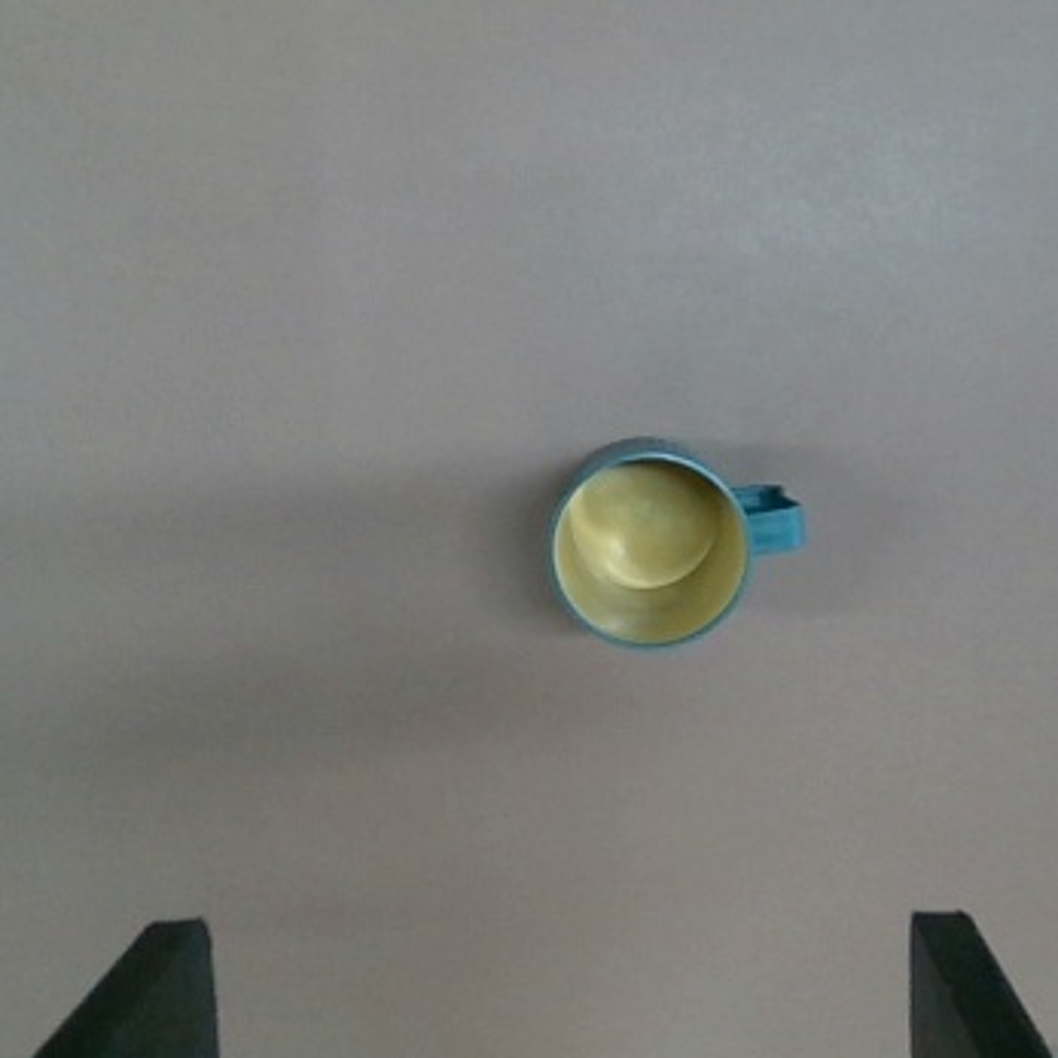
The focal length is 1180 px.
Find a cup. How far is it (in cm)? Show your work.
Location: (657, 541)
Edge pixels: (631, 645), (705, 465)
Size in the image = sqrt((705 - 631)^2 + (645 - 465)^2) = 195 px
Physical size ≈ 8.8 cm
Depth = focal length * physical size / size in the image = 1180 * 8.8 / 195 = 53.3 cm
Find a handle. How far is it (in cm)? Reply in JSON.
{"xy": [772, 513], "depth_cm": 49.7}
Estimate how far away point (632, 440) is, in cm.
55.9
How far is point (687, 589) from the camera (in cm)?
54.1
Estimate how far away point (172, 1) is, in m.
0.532
